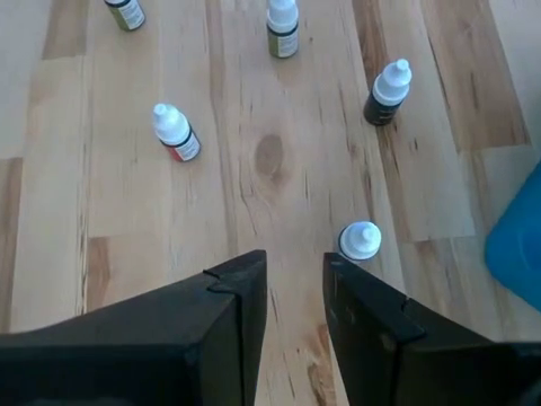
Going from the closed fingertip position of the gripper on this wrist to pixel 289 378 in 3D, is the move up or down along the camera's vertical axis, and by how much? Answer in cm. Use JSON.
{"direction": "down", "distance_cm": 7.1}

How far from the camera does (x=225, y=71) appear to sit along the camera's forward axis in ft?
0.77

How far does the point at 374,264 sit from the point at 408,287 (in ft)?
0.07

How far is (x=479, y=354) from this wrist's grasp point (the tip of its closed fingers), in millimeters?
70

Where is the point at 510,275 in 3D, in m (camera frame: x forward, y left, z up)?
(0.179, -0.117, -0.036)

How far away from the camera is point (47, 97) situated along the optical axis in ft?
0.78

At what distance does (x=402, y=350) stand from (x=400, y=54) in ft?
0.72

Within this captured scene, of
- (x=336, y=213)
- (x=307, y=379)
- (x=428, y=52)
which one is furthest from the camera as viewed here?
(x=428, y=52)

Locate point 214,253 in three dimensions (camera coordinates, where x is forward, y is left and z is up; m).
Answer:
(0.206, 0.032, -0.028)

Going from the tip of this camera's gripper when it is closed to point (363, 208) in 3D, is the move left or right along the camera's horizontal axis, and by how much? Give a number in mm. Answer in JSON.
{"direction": "right", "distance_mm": 44}

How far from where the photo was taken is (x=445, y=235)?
0.664 ft

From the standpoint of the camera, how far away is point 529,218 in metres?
0.17

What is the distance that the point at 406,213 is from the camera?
0.678 ft

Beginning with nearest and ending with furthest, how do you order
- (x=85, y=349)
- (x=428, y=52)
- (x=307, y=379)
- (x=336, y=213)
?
(x=85, y=349), (x=307, y=379), (x=336, y=213), (x=428, y=52)

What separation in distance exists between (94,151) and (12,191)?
0.06 m

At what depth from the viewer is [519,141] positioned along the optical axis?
214mm

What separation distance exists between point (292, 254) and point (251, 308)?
0.13 metres

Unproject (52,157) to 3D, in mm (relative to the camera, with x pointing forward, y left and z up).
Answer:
(226, 137, 29)

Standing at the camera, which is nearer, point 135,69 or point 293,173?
point 293,173

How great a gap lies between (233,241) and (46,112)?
0.498 feet

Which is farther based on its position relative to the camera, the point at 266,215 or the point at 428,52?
the point at 428,52

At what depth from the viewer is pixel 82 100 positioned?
0.772ft

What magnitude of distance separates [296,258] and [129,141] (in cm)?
12.6

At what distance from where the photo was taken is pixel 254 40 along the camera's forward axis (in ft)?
0.79

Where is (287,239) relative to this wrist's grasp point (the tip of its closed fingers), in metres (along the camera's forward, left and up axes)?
(0.097, -0.001, -0.002)

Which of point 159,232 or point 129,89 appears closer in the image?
point 159,232

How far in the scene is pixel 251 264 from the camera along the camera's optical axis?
94mm
